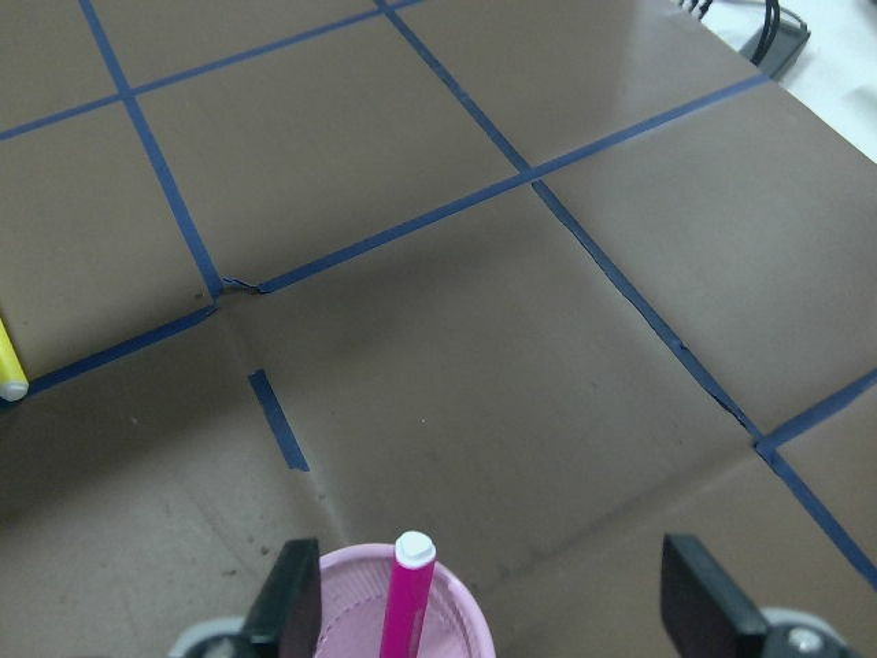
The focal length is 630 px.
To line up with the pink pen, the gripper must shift left.
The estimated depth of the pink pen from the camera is 22.8 centimetres.
